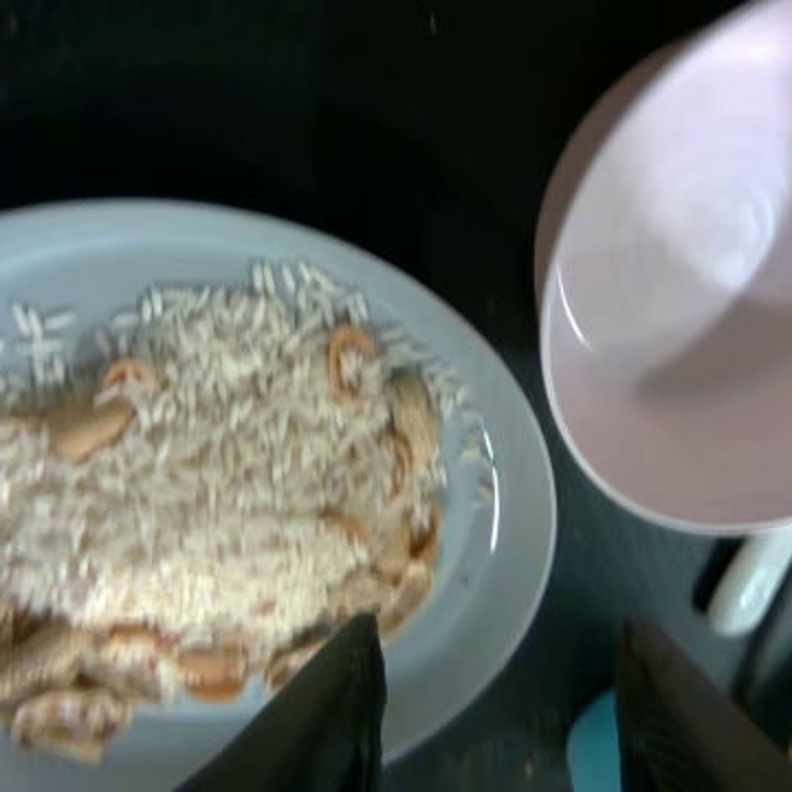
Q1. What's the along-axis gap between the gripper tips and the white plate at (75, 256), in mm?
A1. About 75 millimeters.

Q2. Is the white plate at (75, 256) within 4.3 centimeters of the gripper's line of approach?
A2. no

